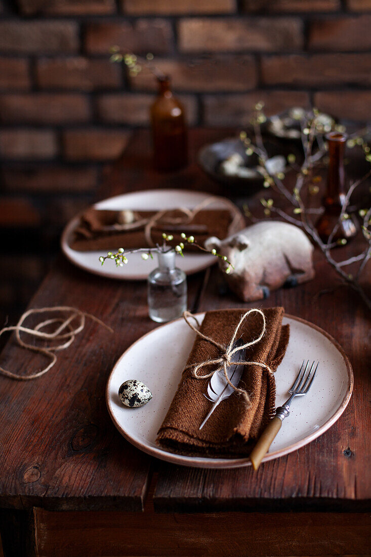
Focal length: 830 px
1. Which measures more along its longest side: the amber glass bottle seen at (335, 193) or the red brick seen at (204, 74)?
In actual size, the bigger of the red brick seen at (204, 74) and the amber glass bottle seen at (335, 193) is the red brick.
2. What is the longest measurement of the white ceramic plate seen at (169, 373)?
The physical length of the white ceramic plate seen at (169, 373) comes to roughly 0.252 m.
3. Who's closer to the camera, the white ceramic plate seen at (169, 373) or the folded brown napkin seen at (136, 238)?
Between the folded brown napkin seen at (136, 238) and the white ceramic plate seen at (169, 373), the nearer to the camera turns out to be the white ceramic plate.
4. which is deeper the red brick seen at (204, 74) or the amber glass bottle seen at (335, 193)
Between the amber glass bottle seen at (335, 193) and the red brick seen at (204, 74), the one that lies farther from the camera is the red brick.
